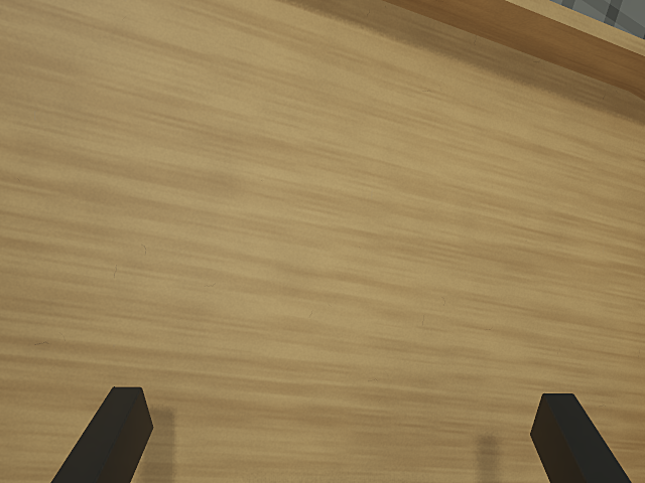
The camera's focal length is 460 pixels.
depth of point 605,405
7.4 inches
5 inches — is the tray located at 319,234 closer than that to the camera? (Y/N)
N
Give me the range from the camera to point 349,417.
6.2 inches
